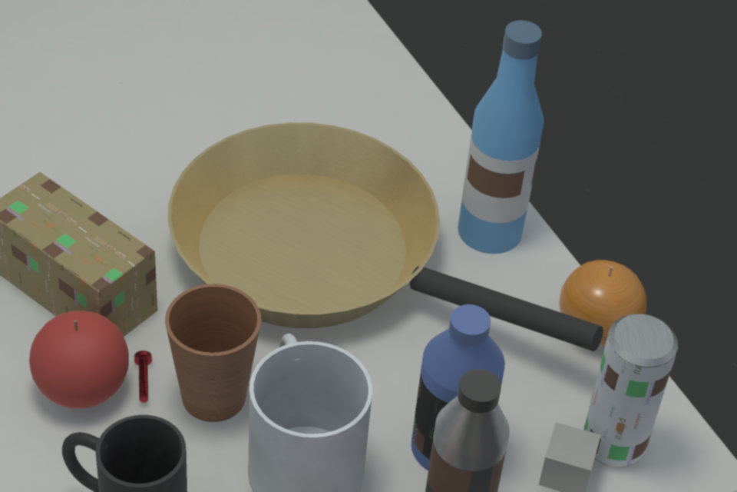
Question: Please identify which of the bottle @ (x=470, y=438) and the spot at pixel (x=1, y=248) is nearest the camera.
Answer: the bottle @ (x=470, y=438)

Question: Of the two, the cube @ (x=569, y=459) and the spot at pixel (x=252, y=217), which one is farther back?
Answer: the spot at pixel (x=252, y=217)

Question: Now determine: the pan @ (x=326, y=230) or the can @ (x=630, y=387), which is farther from the camera?
Answer: the pan

Question: What's the range from the camera to the spot at pixel (x=494, y=133)? Round it.
Answer: approx. 4 feet

